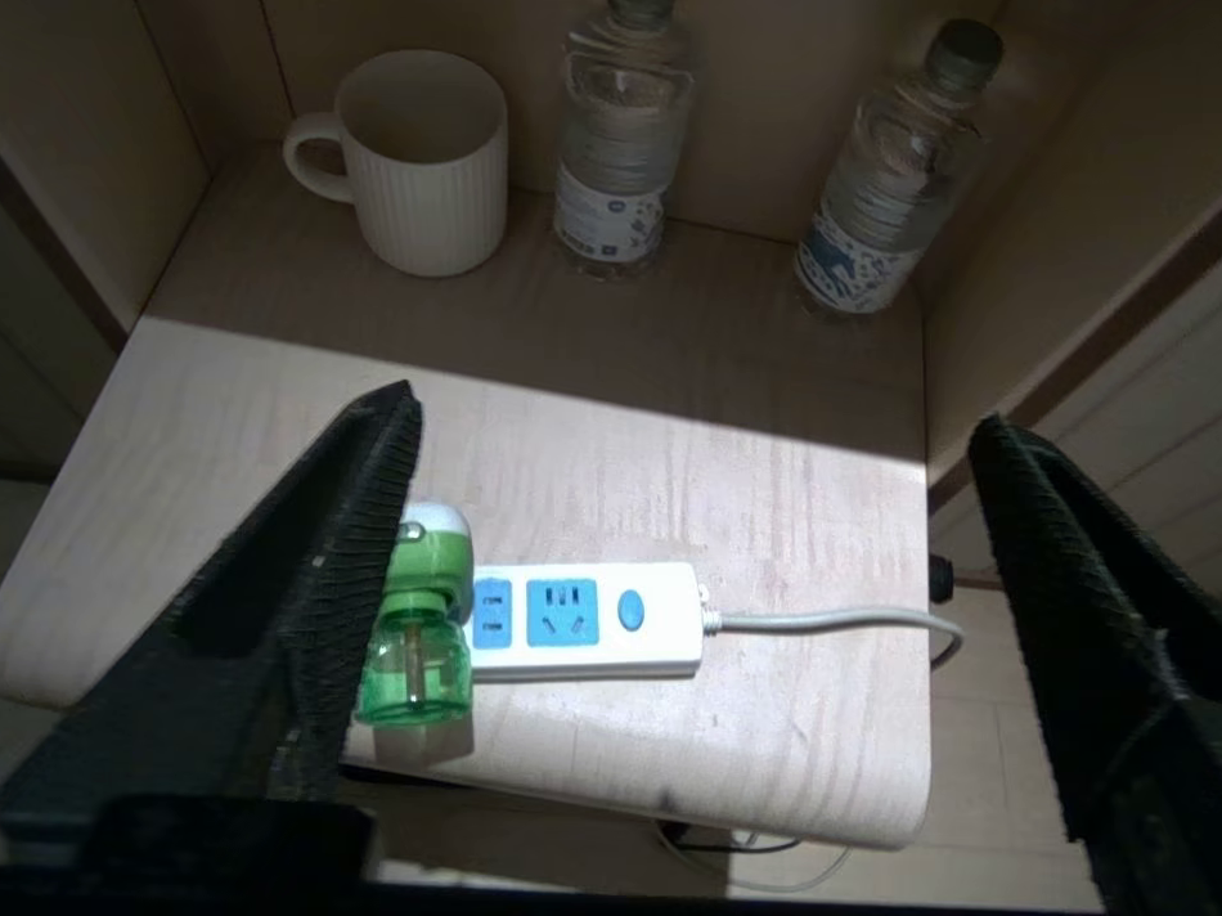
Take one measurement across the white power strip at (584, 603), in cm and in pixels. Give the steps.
Physical size ≈ 5.8 cm
Edge pixels: (583, 563), (587, 676)
Apparent size = √((587 − 583)² + (676 − 563)²) = 113 px
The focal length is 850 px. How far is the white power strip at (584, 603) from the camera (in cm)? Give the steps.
Distance = focal length × physical size ÷ apparent size = 850 × 5.8 ÷ 113 = 43.6 cm
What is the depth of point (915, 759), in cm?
41.7
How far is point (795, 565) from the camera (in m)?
0.458
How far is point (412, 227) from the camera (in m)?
0.481
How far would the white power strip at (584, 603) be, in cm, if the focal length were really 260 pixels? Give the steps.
Distance = focal length × physical size ÷ apparent size = 260 × 5.8 ÷ 113 = 13.3 cm
